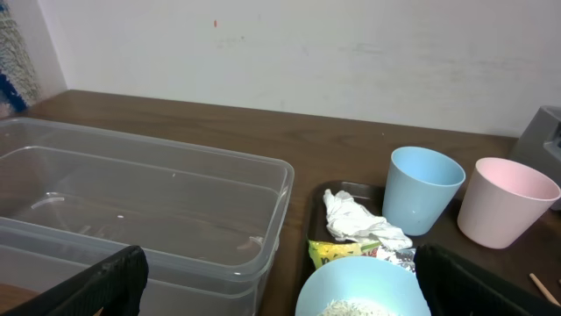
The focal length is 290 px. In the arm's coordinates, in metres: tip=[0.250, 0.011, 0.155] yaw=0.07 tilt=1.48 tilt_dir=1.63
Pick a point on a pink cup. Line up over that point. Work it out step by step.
Pink cup: pixel (511, 200)
Spot straight below the gripper: below the picture
Offset right in the picture ≈ 0.231 m
Offset up in the picture ≈ 0.150 m
Picture right, in the arm's axes = (cos(yaw), sin(yaw)) = (cos(0.07), sin(0.07)) = (0.998, 0.070)
Picture up, in the arm's axes = (-sin(yaw), cos(yaw)) = (-0.070, 0.998)
Move = offset right × picture right + offset up × picture up = 0.231 × (0.998, 0.070) + 0.150 × (-0.070, 0.998) = (0.220, 0.166) m
Goal = tip + move = (0.250, 0.011) + (0.220, 0.166) = (0.470, 0.177) m
Length of the move = √(0.220² + 0.166²) = 0.276 m
Lined up already (within 0.02 m)? 0.276 ≥ 0.02, so no
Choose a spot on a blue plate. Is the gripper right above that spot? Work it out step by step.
Blue plate: pixel (355, 276)
Spot straight below the gripper: below the picture
Offset right in the picture ≈ 0.073 m
Offset up in the picture ≈ 0.088 m
Picture right, in the arm's axes = (cos(yaw), sin(yaw)) = (cos(0.07), sin(0.07)) = (0.998, 0.070)
Picture up, in the arm's axes = (-sin(yaw), cos(yaw)) = (-0.070, 0.998)
Move = offset right × picture right + offset up × picture up = 0.073 × (0.998, 0.070) + 0.088 × (-0.070, 0.998) = (0.067, 0.093) m
Goal = tip + move = (0.250, 0.011) + (0.067, 0.093) = (0.317, 0.104) m
Length of the move = √(0.067² + 0.093²) = 0.115 m
Lined up (within 0.02 m)? 0.115 ≥ 0.02, so no
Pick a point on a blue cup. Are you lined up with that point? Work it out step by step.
Blue cup: pixel (422, 203)
Spot straight below the gripper: below the picture
Offset right in the picture ≈ 0.154 m
Offset up in the picture ≈ 0.163 m
Picture right, in the arm's axes = (cos(yaw), sin(yaw)) = (cos(0.07), sin(0.07)) = (0.998, 0.070)
Picture up, in the arm's axes = (-sin(yaw), cos(yaw)) = (-0.070, 0.998)
Move = offset right × picture right + offset up × picture up = 0.154 × (0.998, 0.070) + 0.163 × (-0.070, 0.998) = (0.142, 0.173) m
Goal = tip + move = (0.250, 0.011) + (0.142, 0.173) = (0.392, 0.184) m
Length of the move = √(0.142² + 0.173²) = 0.224 m
Lined up (within 0.02 m)? 0.224 ≥ 0.02, so no
